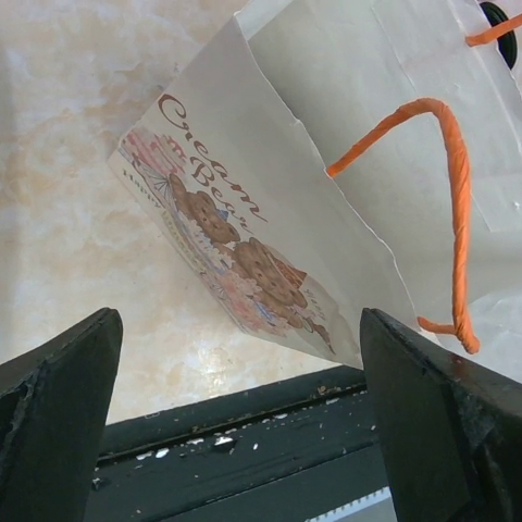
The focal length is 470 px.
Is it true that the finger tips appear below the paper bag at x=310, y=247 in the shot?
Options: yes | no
yes
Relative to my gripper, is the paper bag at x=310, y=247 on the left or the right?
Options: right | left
right
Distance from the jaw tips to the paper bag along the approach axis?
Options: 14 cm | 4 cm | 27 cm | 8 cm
8 cm
